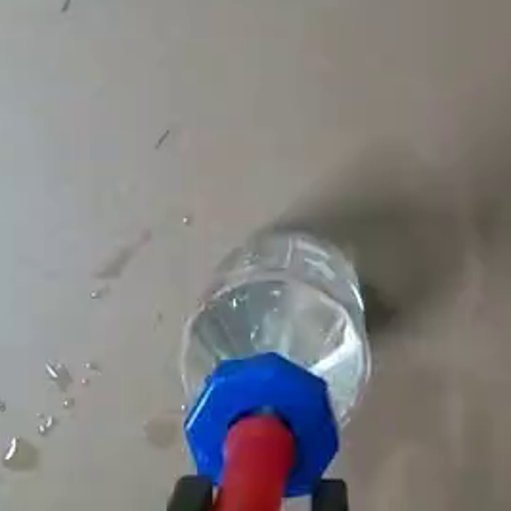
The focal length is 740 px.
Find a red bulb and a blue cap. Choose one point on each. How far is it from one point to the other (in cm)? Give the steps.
Red bulb: at (259, 444), depth: about 15.7 cm
Blue cap: at (263, 385), depth: about 16.7 cm
Offset in the image plane: about 1.1 cm
Depth offset = 16.7 - 15.7 = 1.0 cm
Distance = sqrt(offset in the image plane^2 + depth offset^2) = sqrt(1.1^2 + 1.0^2) = 1.5 cm
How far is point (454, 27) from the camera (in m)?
0.247
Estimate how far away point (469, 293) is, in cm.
27.1
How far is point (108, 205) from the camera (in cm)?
26.4
